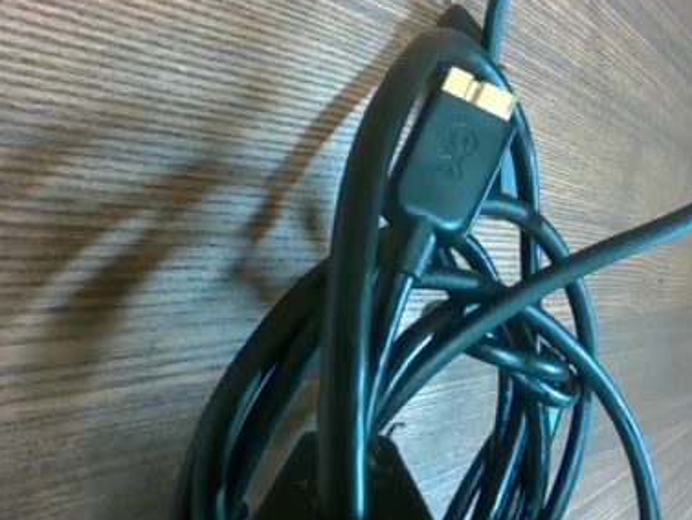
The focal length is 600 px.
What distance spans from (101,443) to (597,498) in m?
0.353

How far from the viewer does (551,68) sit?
240 mm

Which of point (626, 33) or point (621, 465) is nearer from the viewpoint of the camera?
point (626, 33)

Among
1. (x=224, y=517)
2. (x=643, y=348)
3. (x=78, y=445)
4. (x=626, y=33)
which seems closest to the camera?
(x=224, y=517)

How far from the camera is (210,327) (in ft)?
0.478

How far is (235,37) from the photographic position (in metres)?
0.136

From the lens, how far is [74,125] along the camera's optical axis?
0.377ft

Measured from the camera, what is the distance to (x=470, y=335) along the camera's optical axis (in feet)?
0.421

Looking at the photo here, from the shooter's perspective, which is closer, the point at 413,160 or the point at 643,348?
the point at 413,160

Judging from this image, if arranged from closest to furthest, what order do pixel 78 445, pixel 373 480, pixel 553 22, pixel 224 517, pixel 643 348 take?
pixel 373 480
pixel 224 517
pixel 78 445
pixel 553 22
pixel 643 348

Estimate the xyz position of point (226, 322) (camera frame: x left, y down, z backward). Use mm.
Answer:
(30, 16, -149)

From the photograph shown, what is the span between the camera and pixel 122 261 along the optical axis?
0.416 ft

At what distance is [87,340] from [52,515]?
1.50 inches

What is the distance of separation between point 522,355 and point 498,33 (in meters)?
0.109

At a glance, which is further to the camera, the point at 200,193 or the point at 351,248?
the point at 200,193

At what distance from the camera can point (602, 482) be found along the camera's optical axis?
1.273 ft

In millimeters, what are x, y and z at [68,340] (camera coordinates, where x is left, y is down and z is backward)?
(57, 16, -122)

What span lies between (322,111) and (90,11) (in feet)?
0.206

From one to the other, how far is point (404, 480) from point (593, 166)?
24.8 cm

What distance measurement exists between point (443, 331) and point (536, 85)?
14.7cm

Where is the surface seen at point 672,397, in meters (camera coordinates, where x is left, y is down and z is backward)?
(-0.262, 0.110, -0.473)

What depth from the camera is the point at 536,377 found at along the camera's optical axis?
0.159 meters

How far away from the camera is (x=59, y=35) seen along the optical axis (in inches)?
4.33
